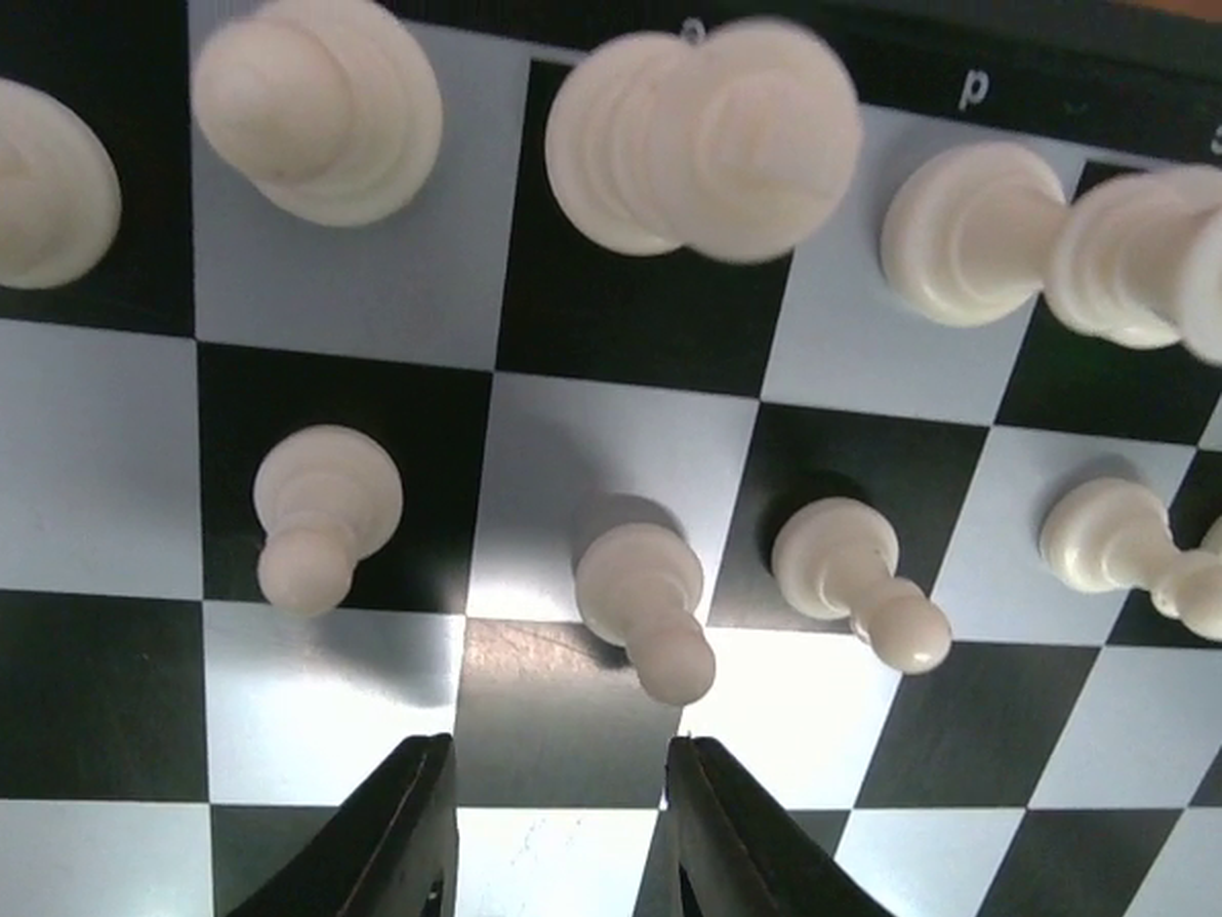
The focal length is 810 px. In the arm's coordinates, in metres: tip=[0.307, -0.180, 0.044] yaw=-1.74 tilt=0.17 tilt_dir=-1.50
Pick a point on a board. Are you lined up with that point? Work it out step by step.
Board: at (136, 737)
Spot straight below the gripper: (546, 710)
Error right in the picture ≈ -0.053 m
Error up in the picture ≈ 0.001 m
Picture right, in the arm's axes = (cos(yaw), sin(yaw)) = (cos(-1.74), sin(-1.74)) = (-0.168, -0.986)
Picture up, in the arm's axes = (-sin(yaw), cos(yaw)) = (0.986, -0.168)
Move = error right × picture right + error up × picture up = -0.053 × (-0.168, -0.986) + 0.001 × (0.986, -0.168) = (0.010, 0.052) m
Target = tip + move = (0.307, -0.180) + (0.010, 0.052) = (0.317, -0.128) m
Length of the move = √(0.010² + 0.052²) = 0.053 m
Lined up (within 0.02 m)? 0.053 ≥ 0.02, so no
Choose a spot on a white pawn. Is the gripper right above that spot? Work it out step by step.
White pawn: at (327, 493)
Spot straight below the gripper: (546, 710)
Error right in the picture ≈ -0.025 m
Error up in the picture ≈ 0.037 m
Picture right, in the arm's axes = (cos(yaw), sin(yaw)) = (cos(-1.74), sin(-1.74)) = (-0.168, -0.986)
Picture up, in the arm's axes = (-sin(yaw), cos(yaw)) = (0.986, -0.168)
Move = error right × picture right + error up × picture up = -0.025 × (-0.168, -0.986) + 0.037 × (0.986, -0.168) = (0.041, 0.018) m
Target = tip + move = (0.307, -0.180) + (0.041, 0.018) = (0.348, -0.162) m
Length of the move = √(0.041² + 0.018²) = 0.045 m
Lined up (within 0.02 m)? 0.045 ≥ 0.02, so no
